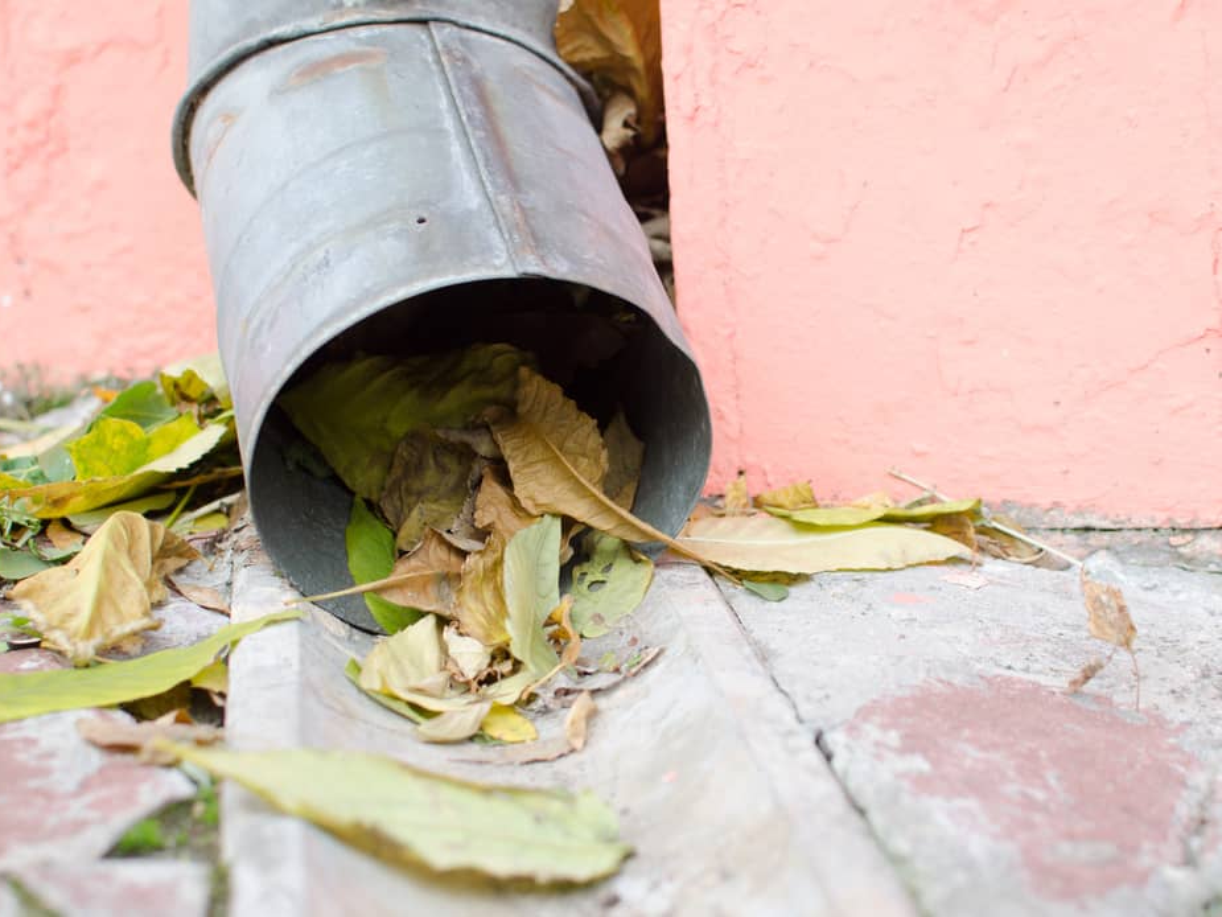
the leaf stem at (988, 519) length: 6.3cm
distance from the leaf stem at (988, 519) to the yellow leaf at (813, 546): 6.2cm
